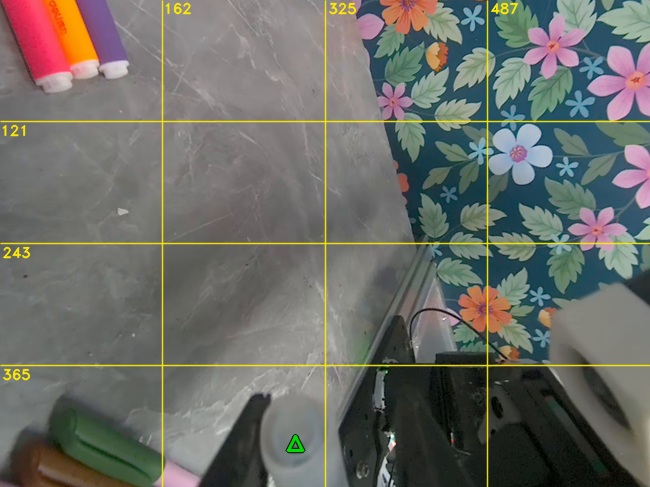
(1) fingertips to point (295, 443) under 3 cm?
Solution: Yes
